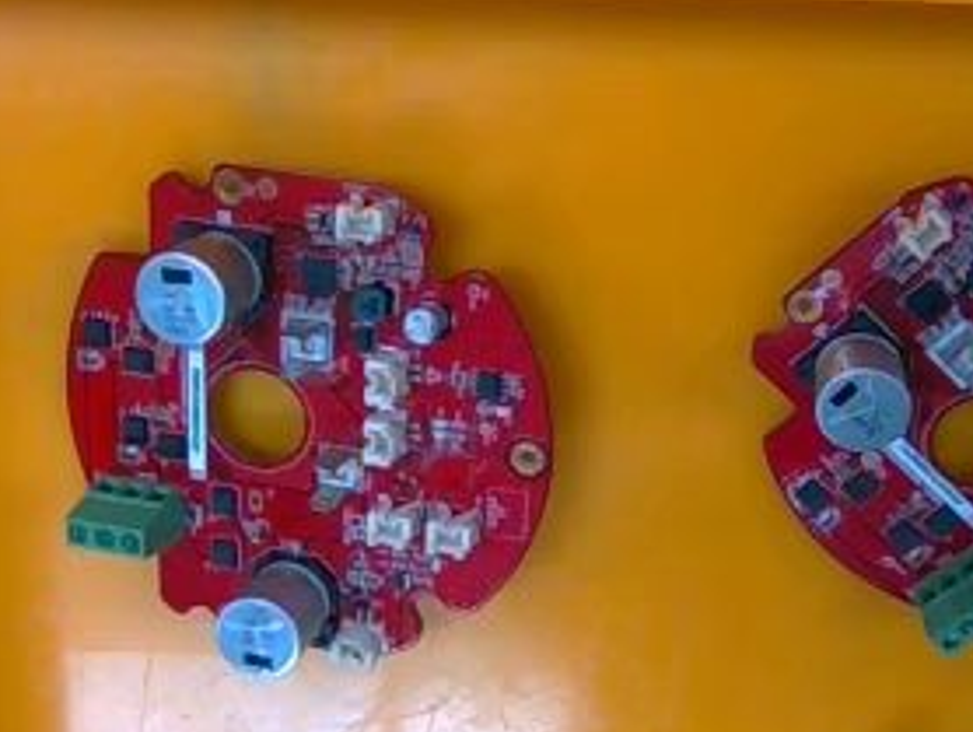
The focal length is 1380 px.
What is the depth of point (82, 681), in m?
0.28
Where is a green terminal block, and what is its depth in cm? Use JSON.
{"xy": [106, 513], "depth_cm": 24.7}
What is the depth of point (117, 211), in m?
0.24
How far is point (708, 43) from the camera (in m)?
0.23
